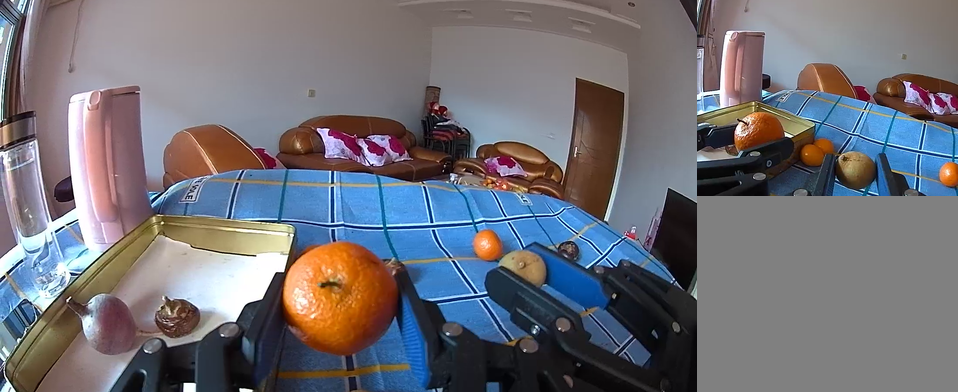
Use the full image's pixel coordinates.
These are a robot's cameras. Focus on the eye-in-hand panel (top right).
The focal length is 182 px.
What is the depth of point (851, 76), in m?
2.70
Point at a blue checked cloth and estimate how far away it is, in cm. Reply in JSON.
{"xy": [925, 145], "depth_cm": 37.0}
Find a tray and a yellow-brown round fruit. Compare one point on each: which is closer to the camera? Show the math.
Tray: at (798, 125), depth ≈ 35.8 cm
Yellow-brown round fruit: at (856, 174), depth ≈ 10.5 cm
Compare the depths: 10.5 < 35.8
Answer: yellow-brown round fruit
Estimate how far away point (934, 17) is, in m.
2.79
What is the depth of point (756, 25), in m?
2.03
